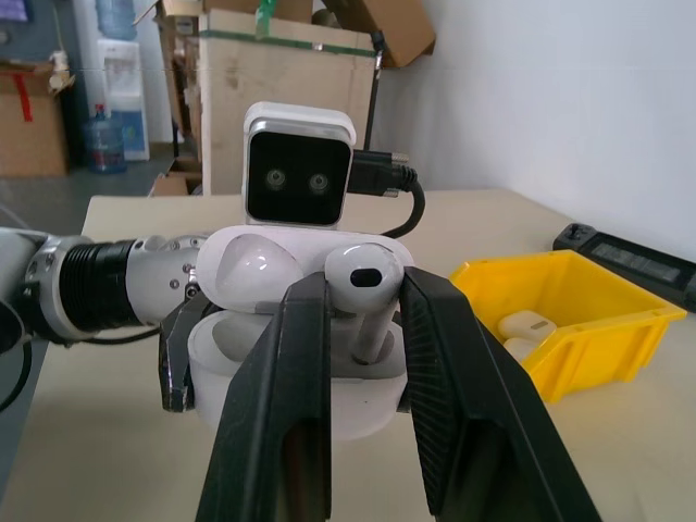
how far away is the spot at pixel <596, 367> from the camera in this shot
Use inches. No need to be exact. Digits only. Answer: 14
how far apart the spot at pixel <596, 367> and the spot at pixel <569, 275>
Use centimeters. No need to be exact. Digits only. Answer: 13
